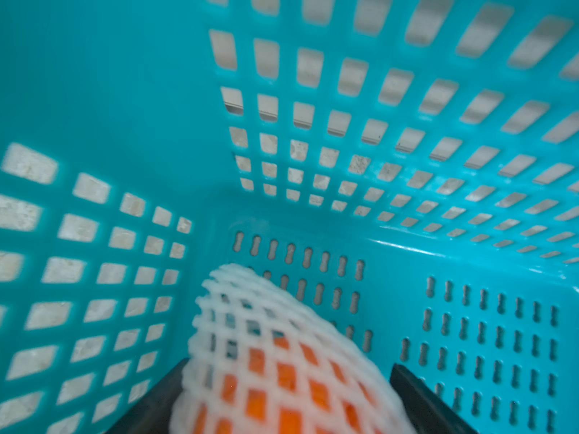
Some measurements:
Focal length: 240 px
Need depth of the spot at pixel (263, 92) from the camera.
2.6 inches.
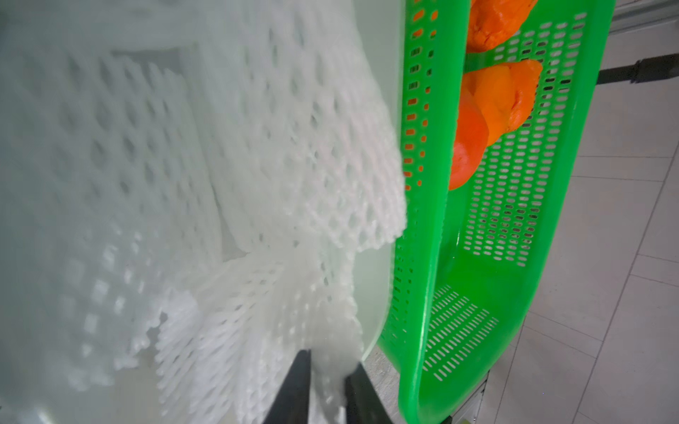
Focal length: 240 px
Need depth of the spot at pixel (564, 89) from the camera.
9.5 inches.
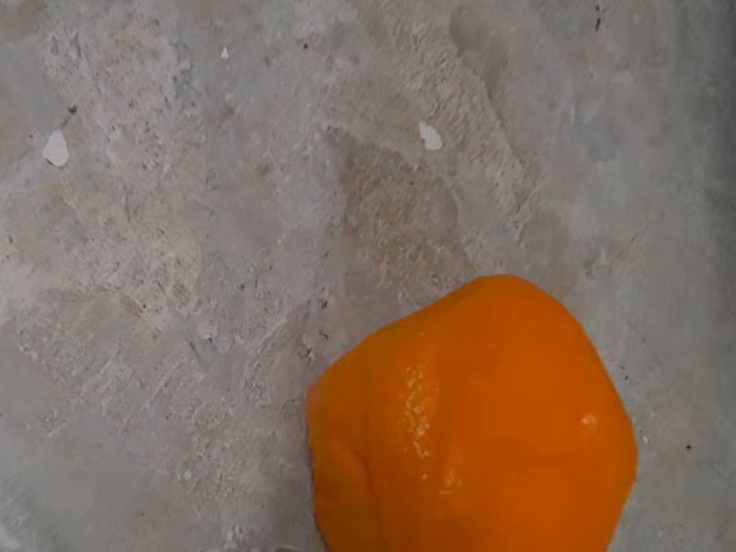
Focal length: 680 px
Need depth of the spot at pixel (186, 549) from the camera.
6.4 inches.
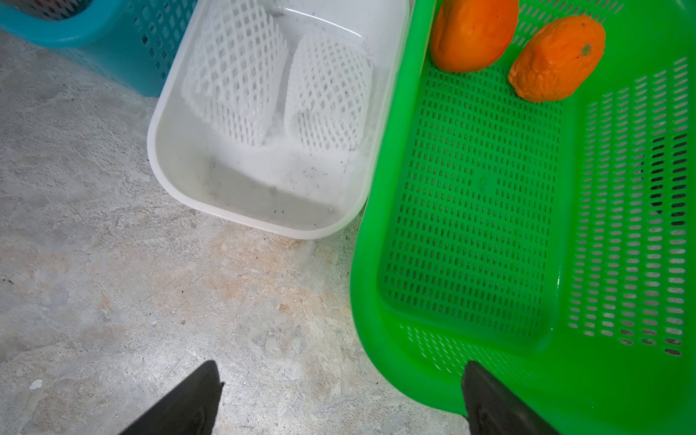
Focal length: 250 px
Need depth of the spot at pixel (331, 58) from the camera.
9.5 inches.
